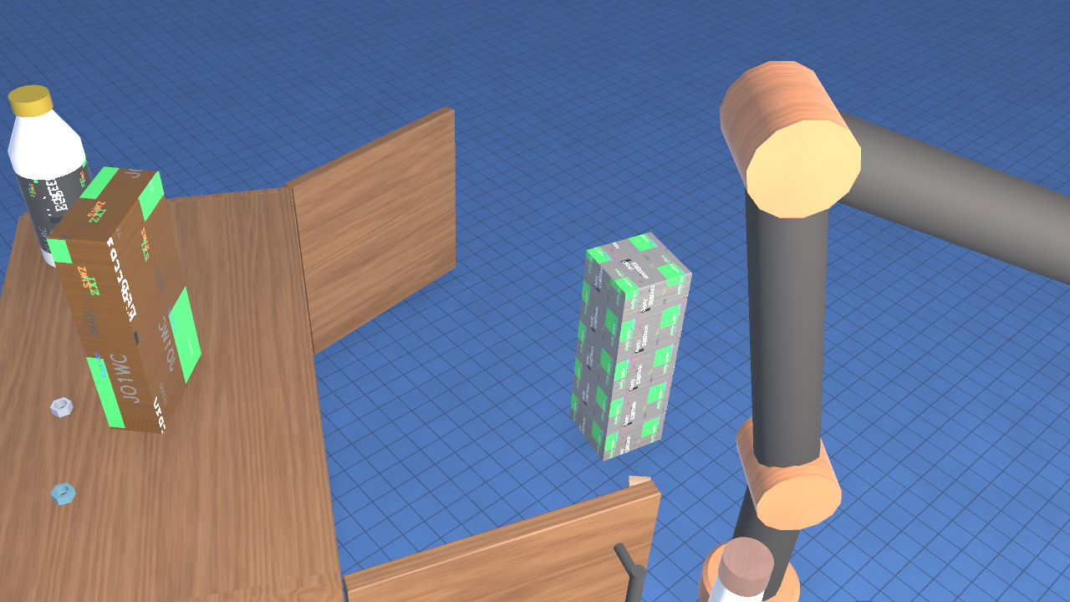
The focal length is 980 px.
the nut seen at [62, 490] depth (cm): 67.7
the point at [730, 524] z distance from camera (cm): 96.9
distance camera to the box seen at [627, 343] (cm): 92.3
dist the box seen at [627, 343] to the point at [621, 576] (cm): 24.2
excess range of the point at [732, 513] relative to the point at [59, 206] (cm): 15.5
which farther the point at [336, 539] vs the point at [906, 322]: point at [906, 322]
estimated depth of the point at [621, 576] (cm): 75.3
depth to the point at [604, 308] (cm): 92.4
